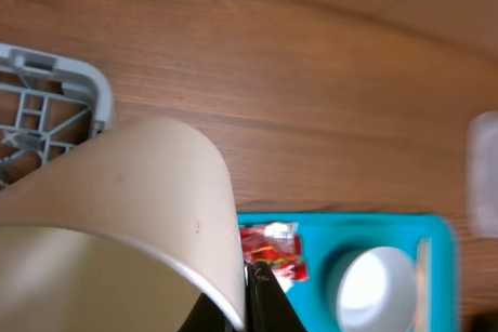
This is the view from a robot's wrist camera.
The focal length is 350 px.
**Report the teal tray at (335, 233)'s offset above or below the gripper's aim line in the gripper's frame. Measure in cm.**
The gripper should go 21.3 cm down.

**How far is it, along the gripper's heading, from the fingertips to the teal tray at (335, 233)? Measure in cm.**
Still 28.2 cm.

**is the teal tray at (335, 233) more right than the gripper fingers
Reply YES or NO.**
YES.

